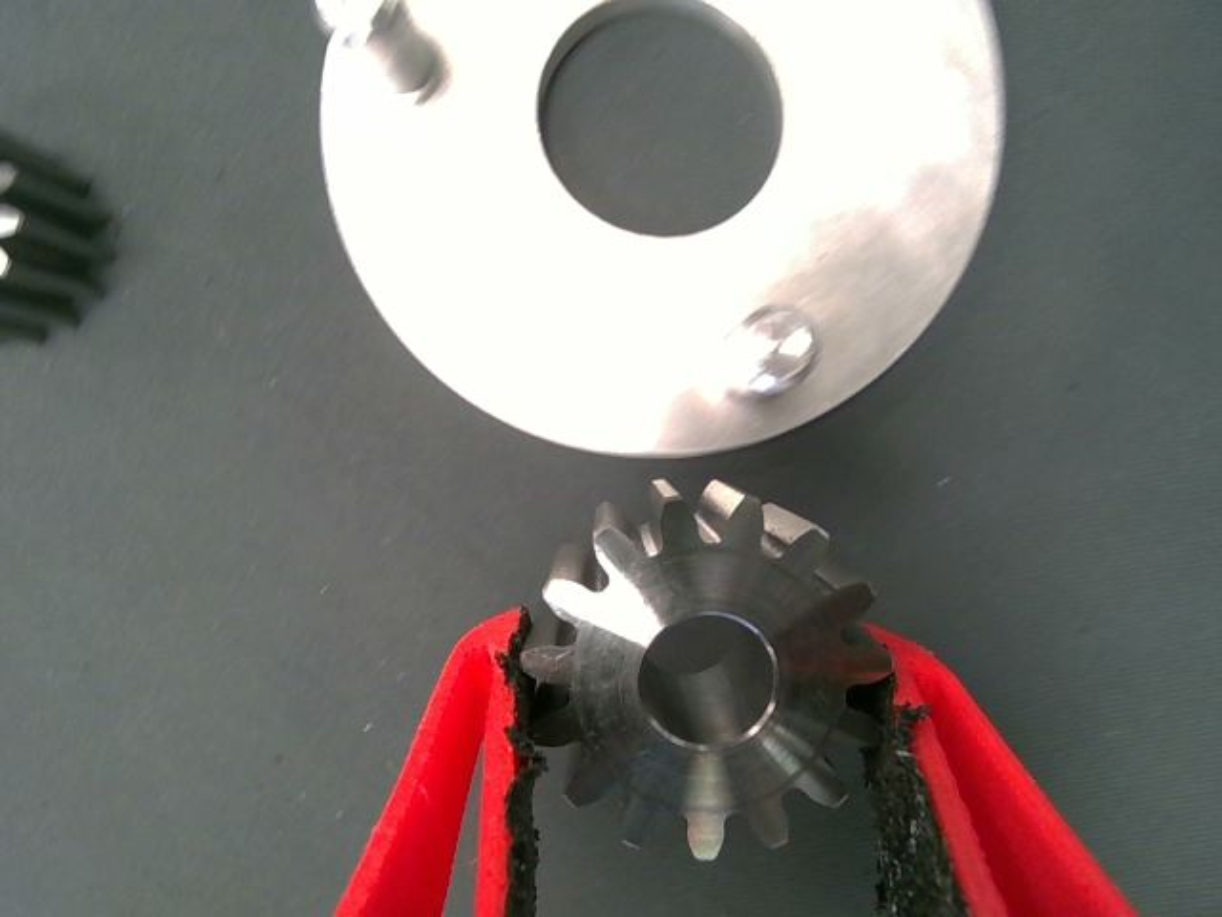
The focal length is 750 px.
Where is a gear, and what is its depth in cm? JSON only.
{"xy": [701, 663], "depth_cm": 8.4}
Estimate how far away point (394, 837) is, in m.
0.065
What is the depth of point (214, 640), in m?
0.155
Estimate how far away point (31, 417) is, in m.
0.155
